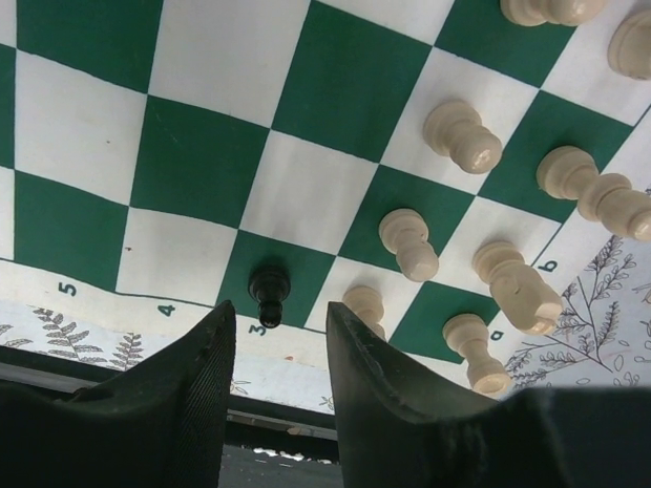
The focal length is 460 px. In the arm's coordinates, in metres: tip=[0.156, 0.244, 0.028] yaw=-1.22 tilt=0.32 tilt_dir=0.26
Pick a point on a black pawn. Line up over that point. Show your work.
Black pawn: at (269, 296)
Going straight down, the gripper lands at: (281, 282)
Error right in the image ≈ -0.005 m
Error up in the image ≈ -0.004 m
Image right, in the arm's axes = (cos(yaw), sin(yaw)) = (cos(-1.22), sin(-1.22)) = (0.344, -0.939)
Image up, in the arm's axes = (-sin(yaw), cos(yaw)) = (0.939, 0.344)
Move = error right * image right + error up * image up = -0.005 * (0.344, -0.939) + (-0.004) * (0.939, 0.344) = (-0.005, 0.003) m
New position = tip + move = (0.156, 0.244) + (-0.005, 0.003) = (0.151, 0.247) m
Distance to move = sqrt((-0.005)^2 + 0.003^2) = 0.006 m
Lined up already (within 0.02 m)? 0.006 < 0.02, so yes
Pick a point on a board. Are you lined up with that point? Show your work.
Board: at (197, 163)
Going straight down, the gripper lands at: (281, 282)
Error right in the image ≈ -0.026 m
Error up in the image ≈ 0.043 m
Image right, in the arm's axes = (cos(yaw), sin(yaw)) = (cos(-1.22), sin(-1.22)) = (0.344, -0.939)
Image up, in the arm's axes = (-sin(yaw), cos(yaw)) = (0.939, 0.344)
Move = error right * image right + error up * image up = -0.026 * (0.344, -0.939) + 0.043 * (0.939, 0.344) = (0.031, 0.039) m
New position = tip + move = (0.156, 0.244) + (0.031, 0.039) = (0.187, 0.283) m
Distance to move = sqrt(0.031^2 + 0.039^2) = 0.050 m
Lined up (within 0.02 m)? 0.050 >= 0.02, so no
